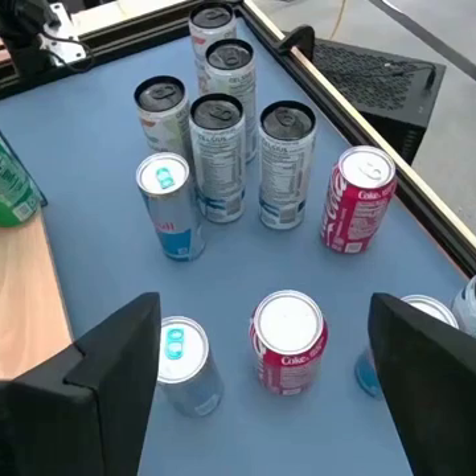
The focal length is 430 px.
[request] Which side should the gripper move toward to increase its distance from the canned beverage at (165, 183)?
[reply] Right
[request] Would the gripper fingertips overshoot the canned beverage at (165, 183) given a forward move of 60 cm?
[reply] Yes
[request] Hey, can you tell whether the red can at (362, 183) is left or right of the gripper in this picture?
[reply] Right
